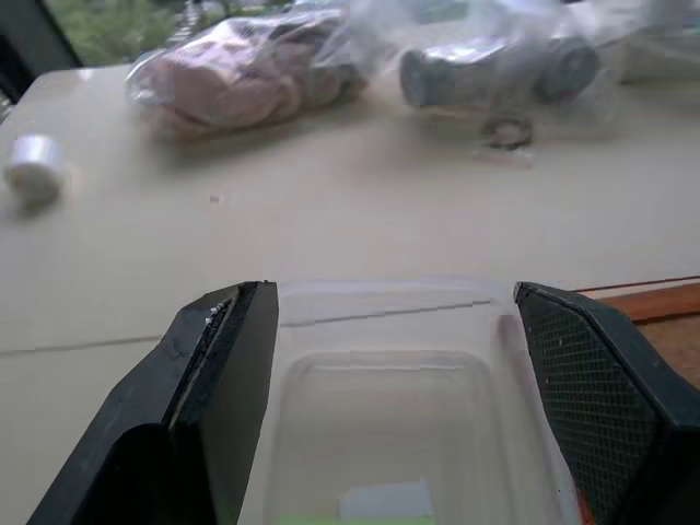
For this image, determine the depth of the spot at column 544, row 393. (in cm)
8.8 centimetres
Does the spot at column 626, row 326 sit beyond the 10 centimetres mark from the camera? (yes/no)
No
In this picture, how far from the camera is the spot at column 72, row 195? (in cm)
36.3 centimetres
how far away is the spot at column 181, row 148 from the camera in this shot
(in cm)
38.1 centimetres
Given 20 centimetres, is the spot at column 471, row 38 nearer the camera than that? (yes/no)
No
